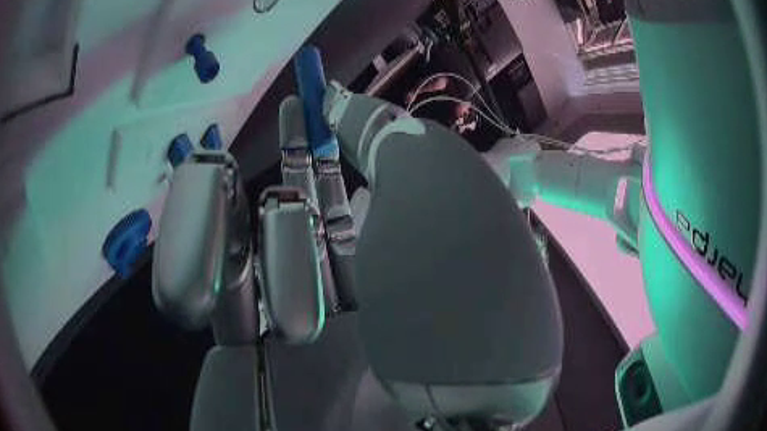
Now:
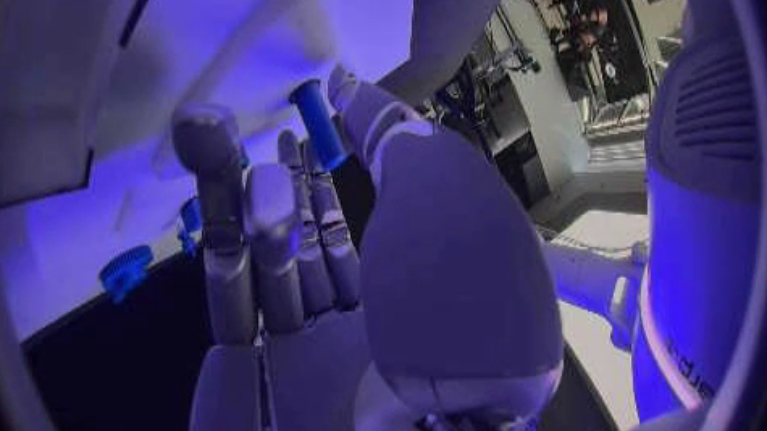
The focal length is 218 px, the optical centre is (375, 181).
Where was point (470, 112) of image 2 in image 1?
[456, 33]
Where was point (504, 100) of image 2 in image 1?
[493, 24]
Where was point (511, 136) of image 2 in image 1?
[503, 60]
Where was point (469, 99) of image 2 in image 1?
[454, 20]
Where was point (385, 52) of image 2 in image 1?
out of view
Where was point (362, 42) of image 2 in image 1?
out of view
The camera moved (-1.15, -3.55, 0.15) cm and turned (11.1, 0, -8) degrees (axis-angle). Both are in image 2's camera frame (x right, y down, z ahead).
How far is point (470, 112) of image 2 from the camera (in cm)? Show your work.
Same point in image 1: (456, 33)
Lens distortion: too large to triangulate
Depth ≈ 56.5 cm
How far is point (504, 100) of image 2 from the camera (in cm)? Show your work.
Same point in image 1: (493, 24)
Lens distortion: too large to triangulate
Depth ≈ 120.8 cm
